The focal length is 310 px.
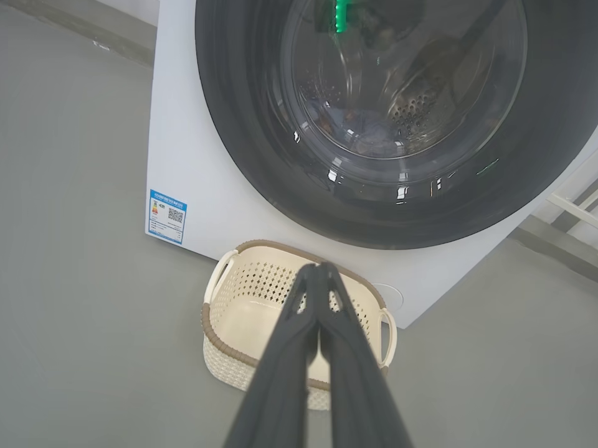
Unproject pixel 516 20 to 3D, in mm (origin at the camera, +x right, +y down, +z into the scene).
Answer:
(230, -218, 290)

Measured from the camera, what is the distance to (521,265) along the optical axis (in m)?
1.111

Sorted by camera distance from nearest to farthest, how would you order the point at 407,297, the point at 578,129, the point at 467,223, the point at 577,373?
the point at 578,129 < the point at 467,223 < the point at 407,297 < the point at 577,373

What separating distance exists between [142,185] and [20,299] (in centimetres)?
31.1

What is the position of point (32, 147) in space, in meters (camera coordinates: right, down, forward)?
(-0.563, -0.162, 0.668)

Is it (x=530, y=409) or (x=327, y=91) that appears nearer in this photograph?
(x=327, y=91)

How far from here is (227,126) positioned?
15.92 inches

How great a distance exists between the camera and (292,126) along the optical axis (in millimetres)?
421

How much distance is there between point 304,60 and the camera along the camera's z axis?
389 millimetres

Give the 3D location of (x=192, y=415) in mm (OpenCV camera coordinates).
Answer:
(-142, 258, 420)

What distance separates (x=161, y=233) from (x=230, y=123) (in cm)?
30.1

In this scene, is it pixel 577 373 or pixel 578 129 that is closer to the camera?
pixel 578 129

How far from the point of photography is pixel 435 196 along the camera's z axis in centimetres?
41.1

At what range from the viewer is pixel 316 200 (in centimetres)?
44.1

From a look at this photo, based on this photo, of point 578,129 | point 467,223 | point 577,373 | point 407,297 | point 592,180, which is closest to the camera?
point 578,129

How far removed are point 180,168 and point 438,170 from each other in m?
0.397

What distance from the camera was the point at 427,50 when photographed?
0.354 metres

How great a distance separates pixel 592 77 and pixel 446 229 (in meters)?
0.233

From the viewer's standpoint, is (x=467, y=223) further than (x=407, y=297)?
No

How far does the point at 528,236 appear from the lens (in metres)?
1.242

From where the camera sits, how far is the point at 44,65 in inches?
32.35

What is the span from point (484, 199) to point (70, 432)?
0.584m

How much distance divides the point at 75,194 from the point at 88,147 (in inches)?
6.04
